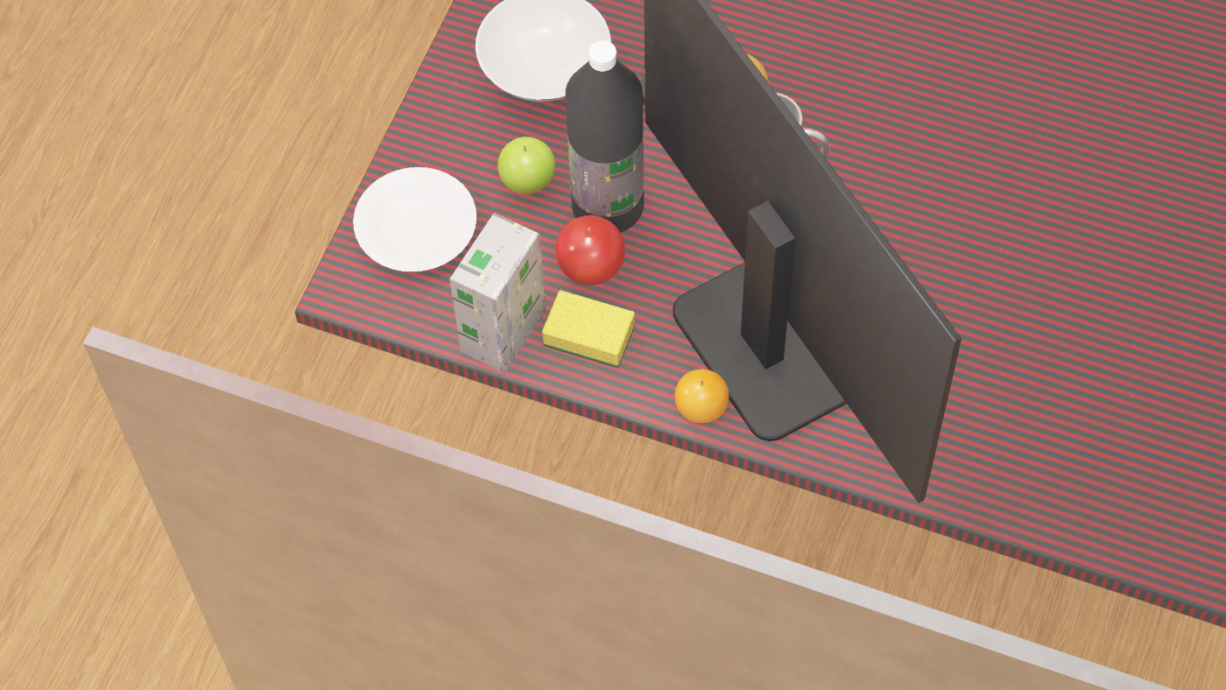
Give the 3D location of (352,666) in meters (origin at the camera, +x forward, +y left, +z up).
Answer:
(2.799, 0.311, -0.385)

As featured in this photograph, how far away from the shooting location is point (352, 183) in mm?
3931

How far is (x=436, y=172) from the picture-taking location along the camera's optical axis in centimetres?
285.7

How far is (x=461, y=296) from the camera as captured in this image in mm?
2629

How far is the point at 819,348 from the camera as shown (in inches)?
102.32

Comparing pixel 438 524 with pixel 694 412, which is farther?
pixel 694 412

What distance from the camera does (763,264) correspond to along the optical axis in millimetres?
2552

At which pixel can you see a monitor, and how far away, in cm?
[799, 254], 251.1 cm

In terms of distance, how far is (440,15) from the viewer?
4.099 m

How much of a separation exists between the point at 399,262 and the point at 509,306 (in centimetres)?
21.5

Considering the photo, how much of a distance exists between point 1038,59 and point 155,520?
5.105 feet

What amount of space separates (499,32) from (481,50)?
1.86 inches

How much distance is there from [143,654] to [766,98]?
5.261 feet

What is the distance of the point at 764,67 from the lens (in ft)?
9.668

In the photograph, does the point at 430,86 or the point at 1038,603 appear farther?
the point at 1038,603

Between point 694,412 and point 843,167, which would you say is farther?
point 843,167

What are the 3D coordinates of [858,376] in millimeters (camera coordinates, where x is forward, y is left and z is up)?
(2525, -265, -34)

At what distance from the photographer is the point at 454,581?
7.972 ft

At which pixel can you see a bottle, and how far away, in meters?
(606,138), 2.651 meters
